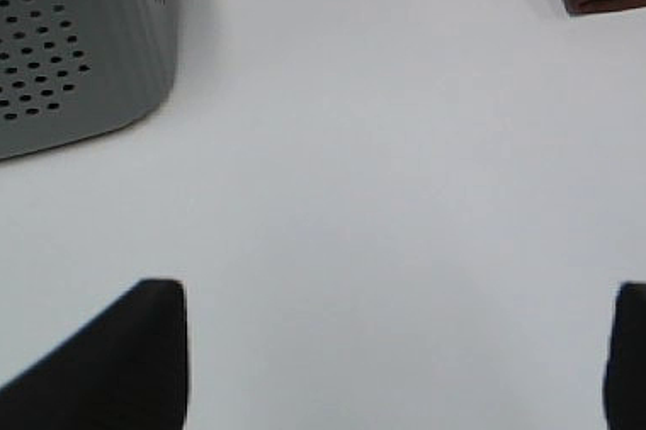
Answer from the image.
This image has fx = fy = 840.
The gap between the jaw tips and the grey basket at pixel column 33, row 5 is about 0.318 metres.
